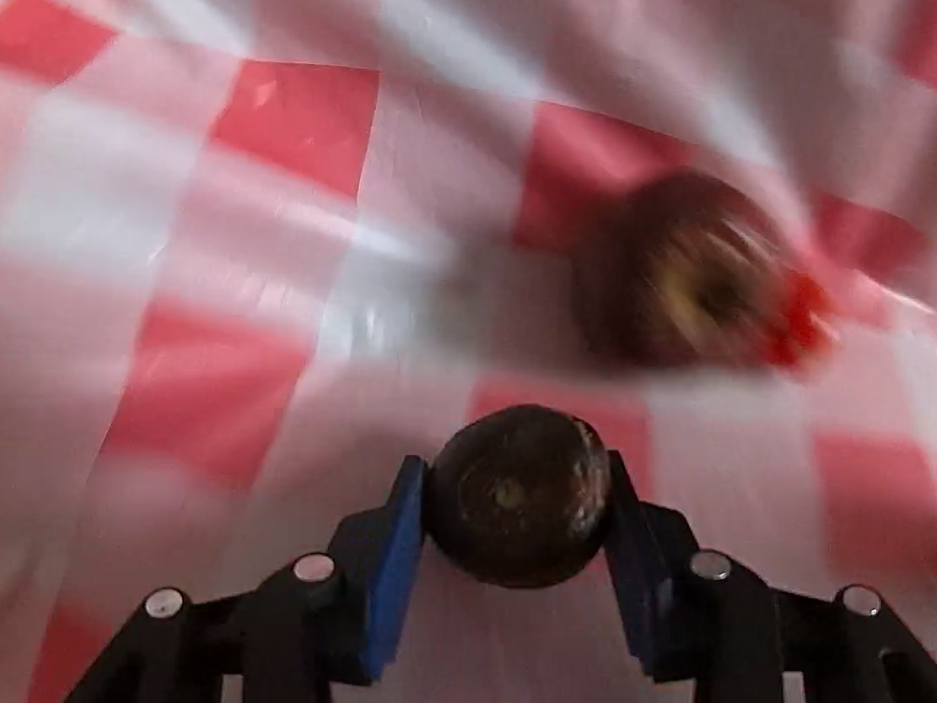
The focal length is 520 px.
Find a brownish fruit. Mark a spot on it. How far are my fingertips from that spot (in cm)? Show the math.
Where the fingertips would meet: pixel (513, 477), depth ≈ 13.1 cm
Brownish fruit: pixel (678, 279), depth ≈ 13.2 cm
Ahead = object depth - fingertip depth = 13.2 - 13.1 = 0.1 cm
Right of the fingertips ≈ 4.3 cm
Down from the fingertips ≈ -5.1 cm
Distance = √(ahead² + right² + down²) = √(0.1² + 4.3² + (-5.1)²) = 6.7 cm
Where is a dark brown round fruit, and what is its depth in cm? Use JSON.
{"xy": [519, 485], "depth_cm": 10.0}
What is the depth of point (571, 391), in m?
0.16
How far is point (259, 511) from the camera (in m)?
0.13
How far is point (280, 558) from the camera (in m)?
0.12
